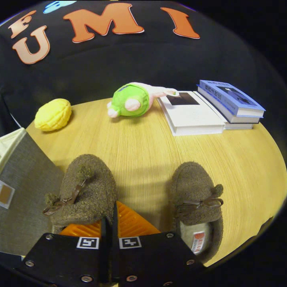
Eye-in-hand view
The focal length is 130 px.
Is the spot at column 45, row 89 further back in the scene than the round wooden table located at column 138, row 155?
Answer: Yes.
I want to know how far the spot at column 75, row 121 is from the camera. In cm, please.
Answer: 46.1 centimetres.
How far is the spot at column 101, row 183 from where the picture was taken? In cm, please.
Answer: 12.9 centimetres.
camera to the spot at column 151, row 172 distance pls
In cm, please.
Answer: 26.6 centimetres.
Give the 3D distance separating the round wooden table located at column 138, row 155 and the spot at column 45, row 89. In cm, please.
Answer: 73.9 centimetres.
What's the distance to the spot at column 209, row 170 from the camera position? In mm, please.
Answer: 258 millimetres.
